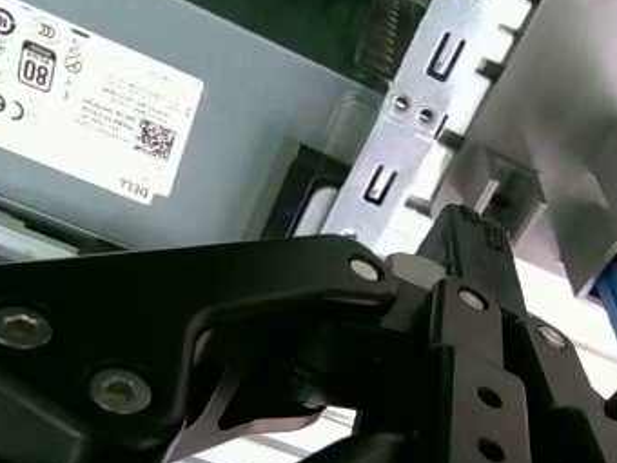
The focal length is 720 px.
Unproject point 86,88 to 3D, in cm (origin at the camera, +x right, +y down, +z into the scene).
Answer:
(-5.9, -3.8, 20.7)

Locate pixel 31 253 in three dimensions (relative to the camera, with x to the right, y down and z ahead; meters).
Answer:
(-0.080, 0.007, 0.224)

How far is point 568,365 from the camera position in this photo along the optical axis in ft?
0.372

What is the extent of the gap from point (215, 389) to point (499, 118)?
278 millimetres

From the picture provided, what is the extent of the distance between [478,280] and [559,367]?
0.098ft

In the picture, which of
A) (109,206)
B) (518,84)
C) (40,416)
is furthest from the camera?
(518,84)

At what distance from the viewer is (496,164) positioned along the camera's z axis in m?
0.342

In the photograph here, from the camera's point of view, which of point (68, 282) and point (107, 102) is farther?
point (107, 102)

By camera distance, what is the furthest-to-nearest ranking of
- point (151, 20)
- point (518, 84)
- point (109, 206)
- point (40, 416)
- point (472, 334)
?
point (518, 84) > point (109, 206) > point (151, 20) > point (472, 334) > point (40, 416)

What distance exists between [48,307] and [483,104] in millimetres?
296

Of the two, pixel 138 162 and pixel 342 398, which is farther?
pixel 138 162

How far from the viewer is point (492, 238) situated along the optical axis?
0.158m

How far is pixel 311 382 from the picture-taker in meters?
0.113

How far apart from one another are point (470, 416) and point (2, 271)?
0.058 meters

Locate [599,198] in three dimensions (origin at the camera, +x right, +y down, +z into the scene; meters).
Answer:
(0.151, -0.018, 0.360)

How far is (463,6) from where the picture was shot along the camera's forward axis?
16.8 cm

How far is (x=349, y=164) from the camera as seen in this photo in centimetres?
20.3

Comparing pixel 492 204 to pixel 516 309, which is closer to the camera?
pixel 516 309

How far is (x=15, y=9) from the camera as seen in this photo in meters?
0.200

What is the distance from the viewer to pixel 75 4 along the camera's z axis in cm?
19.7

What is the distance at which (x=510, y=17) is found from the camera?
0.333m

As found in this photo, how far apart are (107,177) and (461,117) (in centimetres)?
19.8

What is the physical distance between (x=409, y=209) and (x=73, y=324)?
0.312 meters
